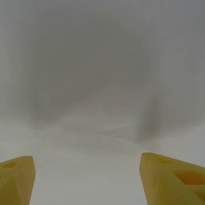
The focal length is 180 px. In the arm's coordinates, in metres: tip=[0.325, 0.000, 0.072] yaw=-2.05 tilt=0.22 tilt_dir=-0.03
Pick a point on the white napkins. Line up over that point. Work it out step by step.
White napkins: pixel (84, 76)
Spot straight below the gripper: (90, 143)
Error right in the picture ≈ -0.002 m
Error up in the picture ≈ 0.042 m
Picture right, in the arm's axes = (cos(yaw), sin(yaw)) = (cos(-2.05), sin(-2.05)) = (-0.461, -0.887)
Picture up, in the arm's axes = (-sin(yaw), cos(yaw)) = (0.887, -0.461)
Move = error right · picture right + error up · picture up = -0.002 · (-0.461, -0.887) + 0.042 · (0.887, -0.461) = (0.038, -0.018) m
Goal = tip + move = (0.325, 0.000) + (0.038, -0.018) = (0.363, -0.018) m
Length of the move = √(0.038² + (-0.018)²) = 0.042 m
Lined up already (within 0.02 m)? 0.042 ≥ 0.02, so no
